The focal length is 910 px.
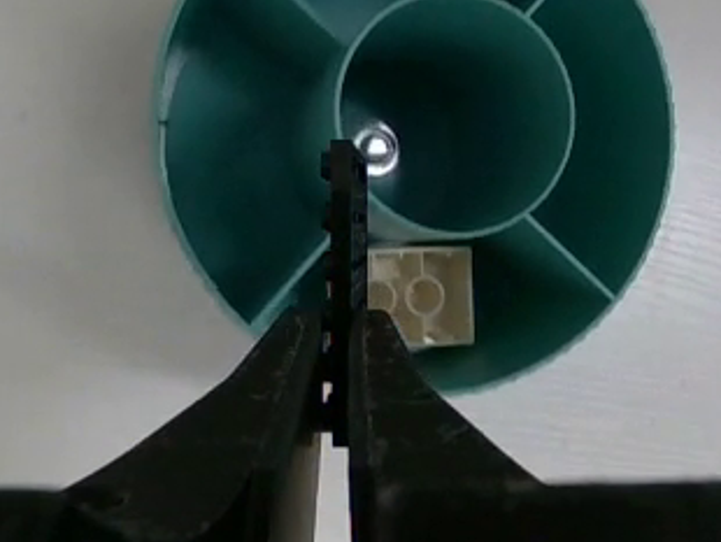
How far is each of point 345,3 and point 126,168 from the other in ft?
0.315

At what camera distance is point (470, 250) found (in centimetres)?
30.3

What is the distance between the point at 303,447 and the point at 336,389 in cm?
2.2

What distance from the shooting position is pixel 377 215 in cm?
22.6

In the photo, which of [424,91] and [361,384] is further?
[424,91]

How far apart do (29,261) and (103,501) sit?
259 millimetres

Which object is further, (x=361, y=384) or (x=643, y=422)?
(x=643, y=422)

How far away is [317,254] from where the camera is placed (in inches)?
9.51

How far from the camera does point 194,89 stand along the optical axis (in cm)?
29.7

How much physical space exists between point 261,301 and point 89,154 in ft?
0.334

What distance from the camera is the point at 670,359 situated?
36.7 cm

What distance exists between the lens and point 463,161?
11.74 inches

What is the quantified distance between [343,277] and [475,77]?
14.1 cm

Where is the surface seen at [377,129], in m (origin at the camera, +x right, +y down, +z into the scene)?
(0.006, -0.048, 0.309)

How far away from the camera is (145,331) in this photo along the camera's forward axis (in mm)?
323

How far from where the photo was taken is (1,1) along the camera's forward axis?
1.019ft

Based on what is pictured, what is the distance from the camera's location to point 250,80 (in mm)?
303

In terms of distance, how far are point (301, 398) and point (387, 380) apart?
10mm

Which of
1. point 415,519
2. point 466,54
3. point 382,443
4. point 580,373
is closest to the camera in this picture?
point 415,519

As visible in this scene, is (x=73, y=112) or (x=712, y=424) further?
(x=712, y=424)

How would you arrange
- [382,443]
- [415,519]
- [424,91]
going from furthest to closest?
[424,91] → [382,443] → [415,519]

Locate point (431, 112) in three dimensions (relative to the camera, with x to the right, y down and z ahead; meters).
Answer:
(0.024, -0.054, 0.310)

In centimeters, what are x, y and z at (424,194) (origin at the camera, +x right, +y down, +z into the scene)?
(2.2, -2.6, 30.7)
